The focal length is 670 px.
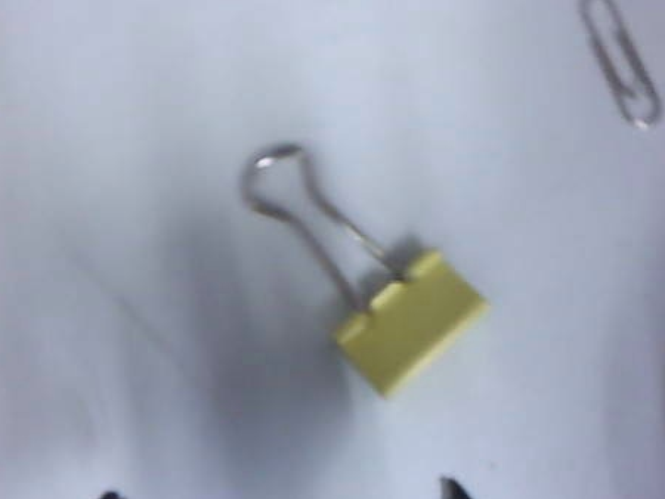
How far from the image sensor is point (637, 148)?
131mm

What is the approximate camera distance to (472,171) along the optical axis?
12.9 centimetres

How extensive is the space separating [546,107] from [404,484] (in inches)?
3.06

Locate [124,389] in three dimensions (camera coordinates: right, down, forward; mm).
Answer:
(-37, 25, 123)

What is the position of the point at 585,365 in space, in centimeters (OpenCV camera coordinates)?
(4.9, 2.3, 13.0)

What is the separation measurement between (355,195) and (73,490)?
7.3 centimetres

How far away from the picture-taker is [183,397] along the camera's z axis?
12.4 centimetres

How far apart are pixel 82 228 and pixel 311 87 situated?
49 millimetres

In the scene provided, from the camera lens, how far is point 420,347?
12.0 centimetres

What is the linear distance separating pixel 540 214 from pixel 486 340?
2.7 centimetres

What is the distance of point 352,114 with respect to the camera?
12.7cm

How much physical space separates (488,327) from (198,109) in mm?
68

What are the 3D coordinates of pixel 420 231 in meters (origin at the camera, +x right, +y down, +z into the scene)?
(0.017, -0.004, 0.128)

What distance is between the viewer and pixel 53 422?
0.399 ft

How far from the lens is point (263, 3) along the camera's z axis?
0.126m

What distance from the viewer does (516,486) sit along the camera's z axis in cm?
12.9

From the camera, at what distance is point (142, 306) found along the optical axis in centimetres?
12.3

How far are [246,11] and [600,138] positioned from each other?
0.239ft
